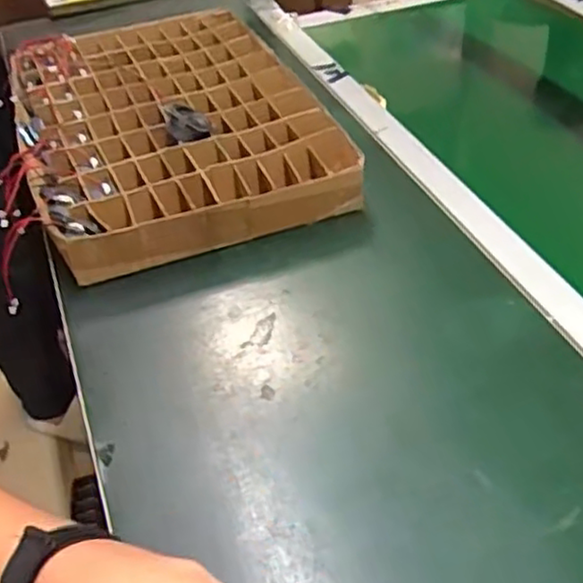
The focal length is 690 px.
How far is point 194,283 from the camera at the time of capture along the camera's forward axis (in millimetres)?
668

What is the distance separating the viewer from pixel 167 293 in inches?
25.89

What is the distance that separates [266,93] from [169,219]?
0.262 metres

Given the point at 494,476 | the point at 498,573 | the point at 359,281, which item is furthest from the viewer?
the point at 359,281

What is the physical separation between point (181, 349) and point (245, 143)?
0.260 m

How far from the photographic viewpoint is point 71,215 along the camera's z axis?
0.674m

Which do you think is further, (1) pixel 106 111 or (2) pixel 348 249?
(1) pixel 106 111

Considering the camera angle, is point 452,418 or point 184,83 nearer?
point 452,418

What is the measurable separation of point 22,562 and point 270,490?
195 mm

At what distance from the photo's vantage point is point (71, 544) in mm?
341

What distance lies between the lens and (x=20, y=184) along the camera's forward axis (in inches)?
29.22

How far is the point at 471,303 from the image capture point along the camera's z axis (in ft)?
2.040

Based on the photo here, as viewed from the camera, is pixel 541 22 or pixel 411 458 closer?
pixel 411 458

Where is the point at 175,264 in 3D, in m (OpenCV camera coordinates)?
(-0.116, -0.027, 0.686)

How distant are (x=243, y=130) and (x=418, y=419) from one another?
0.379 m

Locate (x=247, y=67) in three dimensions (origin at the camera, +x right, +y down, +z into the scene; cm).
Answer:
(-5.5, -27.6, 85.8)

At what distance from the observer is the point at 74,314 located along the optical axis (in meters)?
0.634

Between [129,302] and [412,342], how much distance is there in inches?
10.55

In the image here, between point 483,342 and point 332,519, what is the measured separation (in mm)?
211

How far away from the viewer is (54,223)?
26.10 inches

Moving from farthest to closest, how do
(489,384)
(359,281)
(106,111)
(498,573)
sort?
(106,111)
(359,281)
(489,384)
(498,573)

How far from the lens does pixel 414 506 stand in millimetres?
471

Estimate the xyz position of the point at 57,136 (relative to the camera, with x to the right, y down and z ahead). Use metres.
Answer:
(-0.270, -0.178, 0.796)
